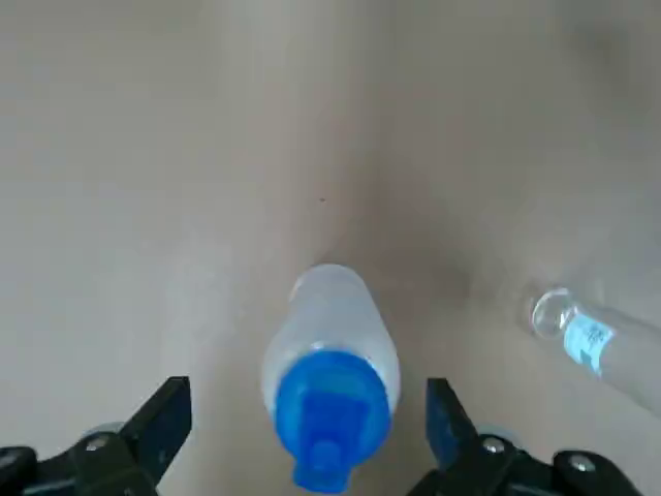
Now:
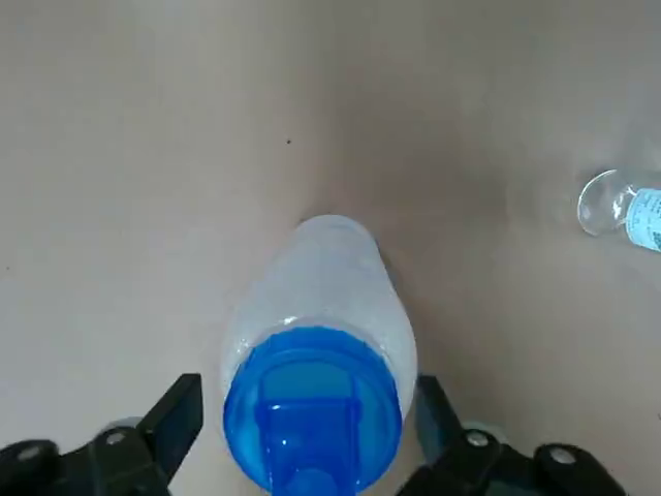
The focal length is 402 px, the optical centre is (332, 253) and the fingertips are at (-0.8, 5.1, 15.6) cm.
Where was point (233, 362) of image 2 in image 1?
[281, 367]
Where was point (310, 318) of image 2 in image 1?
[335, 345]
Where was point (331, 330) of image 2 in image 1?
[348, 354]
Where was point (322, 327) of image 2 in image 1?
[343, 351]
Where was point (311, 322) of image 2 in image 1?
[336, 348]
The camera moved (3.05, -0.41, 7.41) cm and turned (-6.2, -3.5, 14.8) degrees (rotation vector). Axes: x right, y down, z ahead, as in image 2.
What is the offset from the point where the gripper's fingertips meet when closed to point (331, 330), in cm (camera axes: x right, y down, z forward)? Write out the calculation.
Match in image 1: (348, 354)
Lens distortion: small
Without the rotation = (348, 354) rotated by (6.2, 3.5, -14.8) degrees = (391, 299)
Disparity in x = 391 - 331 = 60 px
Pixels from centre = 391 - 332 = 59 px
Depth = (focal length * move right - pixels from centre * move ahead) / disparity = (402 * 3.05 - 59 * 7.41) / 60 = (1226.1 - 437.19) / 60 = 788.91 / 60 = 13.1 cm
Right of the camera = (x - centre x) * depth / focal length = (331 - 332) * 13.1 / 402 = 0.0 cm
Down from the camera = (y - centre y) * depth / focal length = (330 - 253) * 13.1 / 402 = 2.5 cm
From the fingertips = (right, down, depth) - fingertips = (0.0, 2.5, 13.1) - (-0.8, 5.1, 15.6) = (0.8, -2.6, -2.5) cm
Would the fingertips close on that exact spot? no
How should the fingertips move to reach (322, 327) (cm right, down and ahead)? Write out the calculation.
Match in image 1: (343, 351)
Lens distortion: small
Without the rotation = (343, 351) rotated by (6.2, 3.5, -14.8) degrees = (386, 298)
Disparity in x = 386 - 322 = 64 px
Pixels from centre = 386 - 332 = 54 px
Depth = (focal length * move right - pixels from centre * move ahead) / disparity = (402 * 3.05 - 54 * 7.41) / 64 = (1226.1 - 400.14) / 64 = 825.96 / 64 = 12.9 cm
Right of the camera = (x - centre x) * depth / focal length = (322 - 332) * 12.9 / 402 = -0.3 cm
Down from the camera = (y - centre y) * depth / focal length = (327 - 253) * 12.9 / 402 = 2.4 cm
From the fingertips = (right, down, depth) - fingertips = (-0.3, 2.4, 12.9) - (-0.8, 5.1, 15.6) = (0.5, -2.7, -2.7) cm
Would the fingertips close on that exact spot? no
